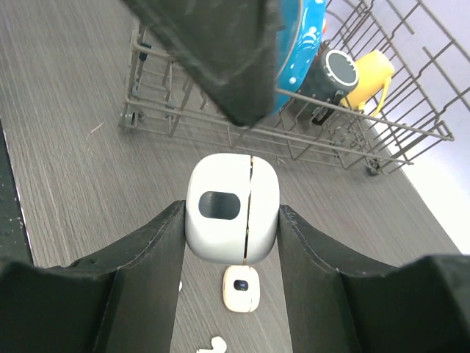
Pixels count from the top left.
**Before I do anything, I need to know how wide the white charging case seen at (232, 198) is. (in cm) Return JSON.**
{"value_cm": 4.2}

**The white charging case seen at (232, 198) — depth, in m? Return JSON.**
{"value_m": 0.129}

